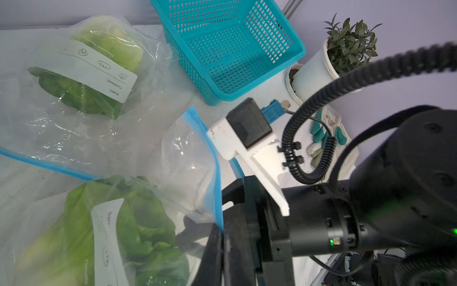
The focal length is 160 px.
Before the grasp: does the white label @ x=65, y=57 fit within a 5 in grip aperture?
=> Yes.
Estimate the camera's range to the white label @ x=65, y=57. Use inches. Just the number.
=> 8.7
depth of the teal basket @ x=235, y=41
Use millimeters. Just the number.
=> 506
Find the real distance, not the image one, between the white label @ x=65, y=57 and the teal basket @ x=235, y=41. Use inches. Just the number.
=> 16.7
